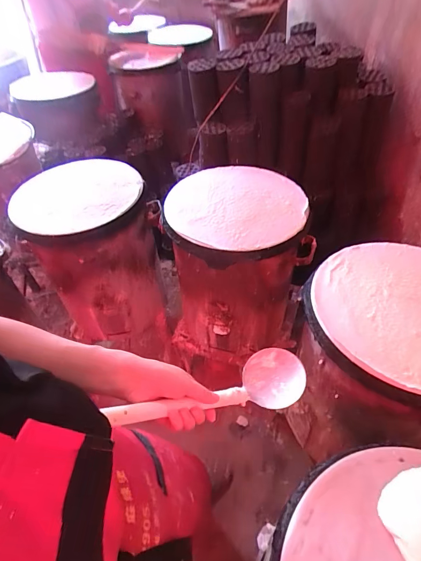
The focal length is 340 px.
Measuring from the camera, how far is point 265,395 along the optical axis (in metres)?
0.531

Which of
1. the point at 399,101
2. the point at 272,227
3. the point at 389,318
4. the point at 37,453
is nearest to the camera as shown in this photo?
the point at 37,453

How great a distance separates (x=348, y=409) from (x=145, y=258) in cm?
64.8

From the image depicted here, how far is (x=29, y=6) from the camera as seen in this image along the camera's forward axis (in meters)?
1.628

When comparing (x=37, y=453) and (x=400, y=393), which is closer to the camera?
(x=37, y=453)

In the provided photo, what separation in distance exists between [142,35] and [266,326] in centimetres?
157.9

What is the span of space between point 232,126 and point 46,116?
855 mm

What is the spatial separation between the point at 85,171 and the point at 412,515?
1.071m

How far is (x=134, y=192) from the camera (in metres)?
0.976

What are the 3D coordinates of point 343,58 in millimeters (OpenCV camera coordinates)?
(432, -722, 1107)

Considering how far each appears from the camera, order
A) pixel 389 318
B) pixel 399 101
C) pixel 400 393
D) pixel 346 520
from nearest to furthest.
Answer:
pixel 346 520 < pixel 400 393 < pixel 389 318 < pixel 399 101

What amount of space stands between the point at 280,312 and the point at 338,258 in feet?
1.134

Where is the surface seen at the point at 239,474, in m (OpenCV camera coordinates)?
(0.104, 0.689, 1.210)

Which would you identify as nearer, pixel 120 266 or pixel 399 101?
pixel 120 266

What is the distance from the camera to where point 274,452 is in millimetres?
1239

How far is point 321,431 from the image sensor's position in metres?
0.830

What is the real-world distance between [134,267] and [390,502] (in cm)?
78.6

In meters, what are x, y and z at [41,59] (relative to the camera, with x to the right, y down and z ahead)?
(-0.891, -1.165, 1.799)

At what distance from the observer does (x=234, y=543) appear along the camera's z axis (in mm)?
1066

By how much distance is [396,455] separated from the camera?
49.7 centimetres

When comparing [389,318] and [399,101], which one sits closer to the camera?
[389,318]

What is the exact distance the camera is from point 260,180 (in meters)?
0.992

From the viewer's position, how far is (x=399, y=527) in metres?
0.431
